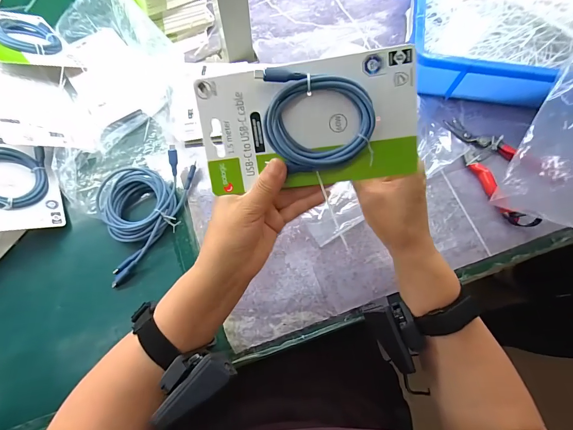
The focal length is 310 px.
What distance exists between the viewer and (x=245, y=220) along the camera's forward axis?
25.7 cm

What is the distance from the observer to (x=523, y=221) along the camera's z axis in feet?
1.261

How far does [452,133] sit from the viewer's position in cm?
42.0

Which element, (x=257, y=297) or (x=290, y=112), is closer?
(x=290, y=112)

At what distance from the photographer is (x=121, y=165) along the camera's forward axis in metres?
0.414

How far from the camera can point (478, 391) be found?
0.284 metres

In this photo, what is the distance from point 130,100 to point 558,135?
22.15 inches

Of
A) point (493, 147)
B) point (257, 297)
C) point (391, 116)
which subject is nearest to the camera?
point (391, 116)

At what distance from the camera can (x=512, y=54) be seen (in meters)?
0.418

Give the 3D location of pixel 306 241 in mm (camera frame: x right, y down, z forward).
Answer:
(25, 33, 385)

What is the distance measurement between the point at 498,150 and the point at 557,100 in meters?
0.083

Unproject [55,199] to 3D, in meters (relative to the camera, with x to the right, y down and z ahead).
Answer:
(-0.300, -0.020, 0.396)

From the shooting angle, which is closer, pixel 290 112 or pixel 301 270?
pixel 290 112

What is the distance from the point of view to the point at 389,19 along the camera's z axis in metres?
0.509

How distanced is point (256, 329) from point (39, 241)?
0.301 m

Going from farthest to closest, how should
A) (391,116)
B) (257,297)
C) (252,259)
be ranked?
1. (257,297)
2. (252,259)
3. (391,116)

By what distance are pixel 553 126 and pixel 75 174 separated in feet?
1.887

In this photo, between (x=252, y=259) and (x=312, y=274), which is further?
(x=312, y=274)

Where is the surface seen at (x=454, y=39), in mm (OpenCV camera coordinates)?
(254, -264, 461)

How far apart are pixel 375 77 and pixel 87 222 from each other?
0.384 metres

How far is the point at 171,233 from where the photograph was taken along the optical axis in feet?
1.285

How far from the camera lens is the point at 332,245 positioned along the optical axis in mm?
383

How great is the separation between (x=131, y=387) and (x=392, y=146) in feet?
1.017
